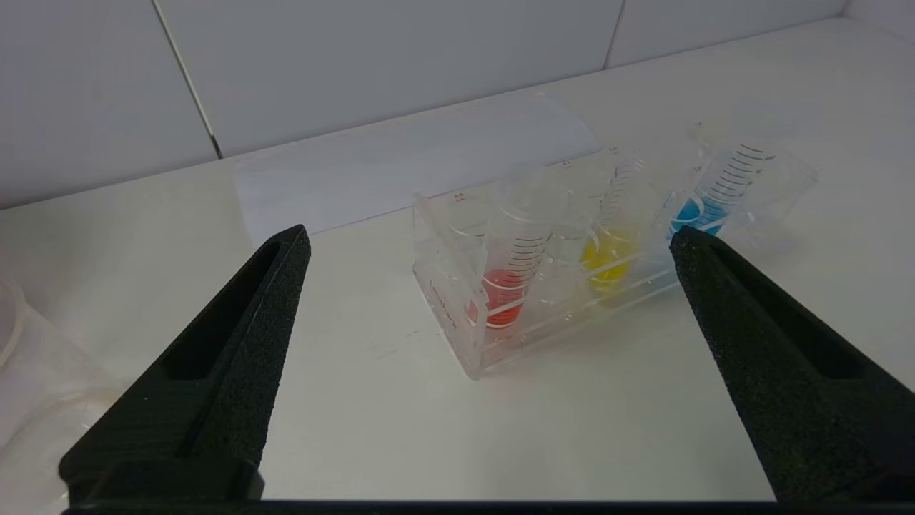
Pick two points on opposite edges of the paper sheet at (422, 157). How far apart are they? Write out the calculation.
Actual span ≈ 30.3 cm
Edges: (241, 203), (578, 119)
Span in the image = √((578 - 241)² + (203 - 119)²) = 347 px
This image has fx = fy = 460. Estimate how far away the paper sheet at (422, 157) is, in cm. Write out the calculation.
Distance from the camera = focal length × actual span / span in the image = 460 × 30.3 / 347 = 40.2 cm
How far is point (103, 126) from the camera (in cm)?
32.8
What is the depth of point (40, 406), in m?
0.245
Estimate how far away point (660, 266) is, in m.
0.322
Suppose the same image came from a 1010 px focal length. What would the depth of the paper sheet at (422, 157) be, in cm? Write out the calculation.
Distance from the camera = focal length × actual span / span in the image = 1010 × 30.3 / 347 = 88.2 cm
